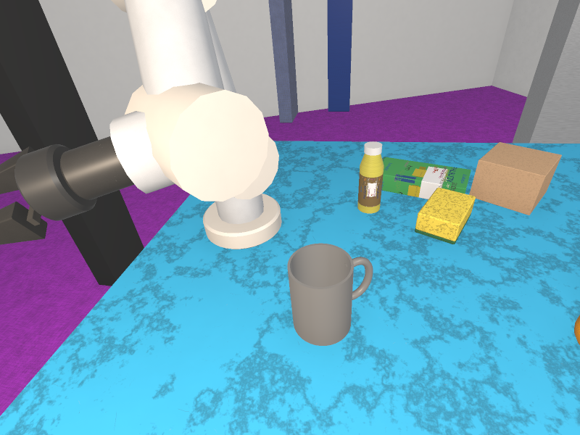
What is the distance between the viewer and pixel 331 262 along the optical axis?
41.9 cm

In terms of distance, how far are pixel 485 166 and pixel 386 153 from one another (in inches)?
10.65

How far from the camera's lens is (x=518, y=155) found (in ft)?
1.992

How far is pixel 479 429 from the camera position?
1.049 ft

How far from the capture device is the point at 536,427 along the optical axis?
0.318 m

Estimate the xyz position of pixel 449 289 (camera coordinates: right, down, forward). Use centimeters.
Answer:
(22.3, 10.1, 46.3)

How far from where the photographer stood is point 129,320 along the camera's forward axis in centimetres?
46.1

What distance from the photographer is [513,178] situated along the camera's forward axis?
22.72 inches

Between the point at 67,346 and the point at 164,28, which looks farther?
the point at 67,346

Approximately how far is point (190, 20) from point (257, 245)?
343 mm

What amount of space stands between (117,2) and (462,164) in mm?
717

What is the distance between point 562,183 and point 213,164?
0.710 meters

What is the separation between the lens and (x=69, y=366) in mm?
409

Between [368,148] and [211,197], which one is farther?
[368,148]

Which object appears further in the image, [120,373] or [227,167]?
[120,373]

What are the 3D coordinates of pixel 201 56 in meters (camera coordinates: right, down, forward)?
(-0.089, -0.163, 0.334)

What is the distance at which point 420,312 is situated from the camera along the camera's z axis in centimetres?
43.5
